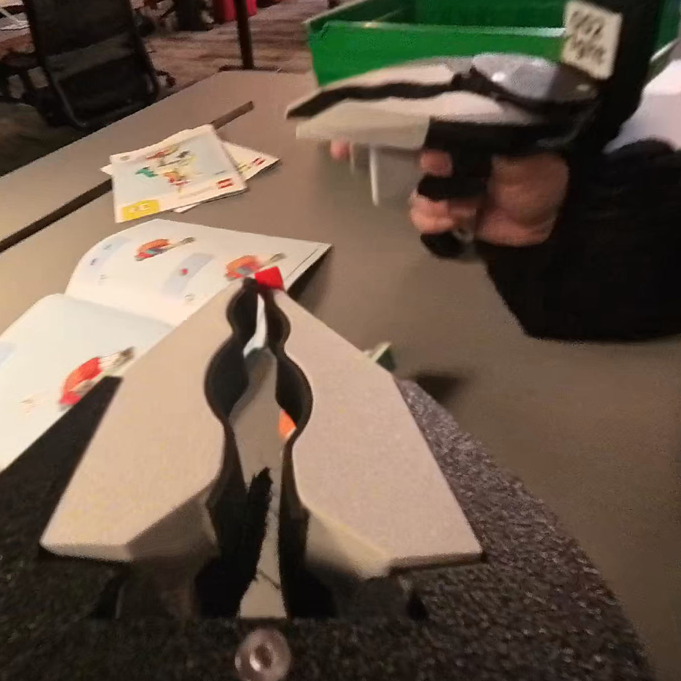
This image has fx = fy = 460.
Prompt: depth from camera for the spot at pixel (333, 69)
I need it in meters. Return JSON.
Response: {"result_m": 0.504}

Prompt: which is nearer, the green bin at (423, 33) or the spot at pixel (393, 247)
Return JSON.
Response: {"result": "spot at pixel (393, 247)"}

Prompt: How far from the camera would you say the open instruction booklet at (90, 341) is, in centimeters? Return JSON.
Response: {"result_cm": 27.4}

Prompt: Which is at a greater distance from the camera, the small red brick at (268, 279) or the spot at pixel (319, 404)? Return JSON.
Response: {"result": "small red brick at (268, 279)"}

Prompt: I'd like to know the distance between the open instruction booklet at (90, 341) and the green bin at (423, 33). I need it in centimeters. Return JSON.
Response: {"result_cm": 38.7}

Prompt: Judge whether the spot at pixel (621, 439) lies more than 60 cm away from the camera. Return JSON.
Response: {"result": false}

